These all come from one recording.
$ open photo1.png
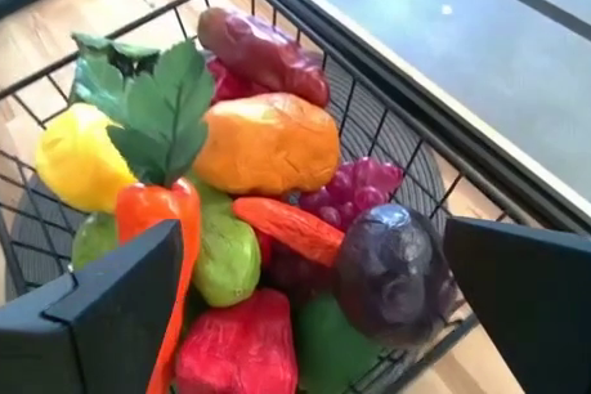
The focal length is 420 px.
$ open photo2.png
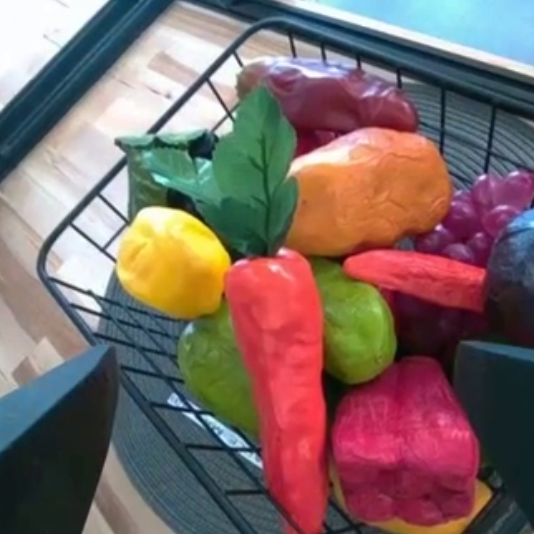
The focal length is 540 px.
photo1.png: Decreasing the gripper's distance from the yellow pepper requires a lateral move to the left.
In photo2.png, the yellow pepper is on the left.
